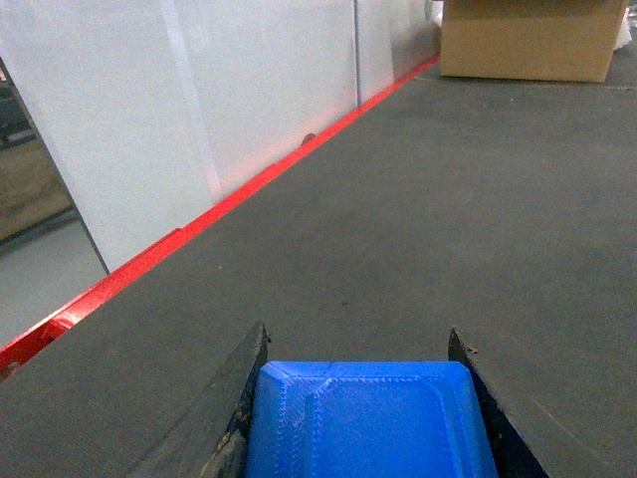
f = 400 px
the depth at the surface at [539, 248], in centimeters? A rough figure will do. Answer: It's roughly 51 cm from the lens.
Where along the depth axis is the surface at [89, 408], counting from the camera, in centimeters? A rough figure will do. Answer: That's 36 cm.
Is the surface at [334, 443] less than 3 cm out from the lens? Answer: nope
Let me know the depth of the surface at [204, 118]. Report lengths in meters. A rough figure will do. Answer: Looks like 0.65 m.
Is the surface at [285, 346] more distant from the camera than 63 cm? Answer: nope
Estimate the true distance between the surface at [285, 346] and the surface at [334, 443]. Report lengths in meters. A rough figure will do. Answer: Around 0.35 m, point to point.
